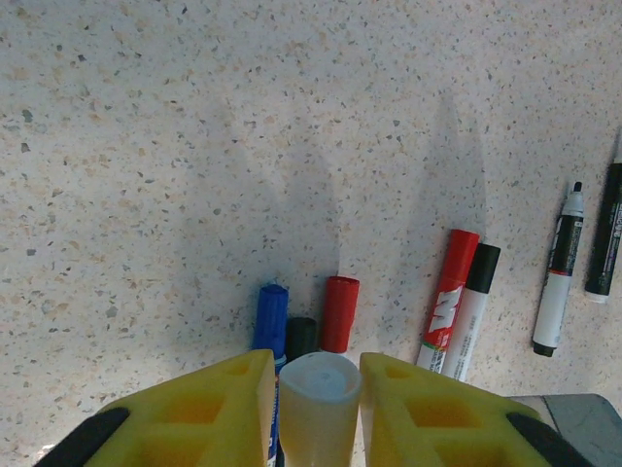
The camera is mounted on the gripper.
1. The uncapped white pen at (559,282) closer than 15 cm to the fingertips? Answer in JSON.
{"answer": false}
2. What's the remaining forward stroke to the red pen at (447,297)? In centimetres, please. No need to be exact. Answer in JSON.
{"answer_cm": 12}
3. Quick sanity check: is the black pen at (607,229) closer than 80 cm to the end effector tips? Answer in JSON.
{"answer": true}
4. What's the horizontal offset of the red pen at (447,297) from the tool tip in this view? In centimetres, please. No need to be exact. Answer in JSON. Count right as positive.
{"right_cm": 8}
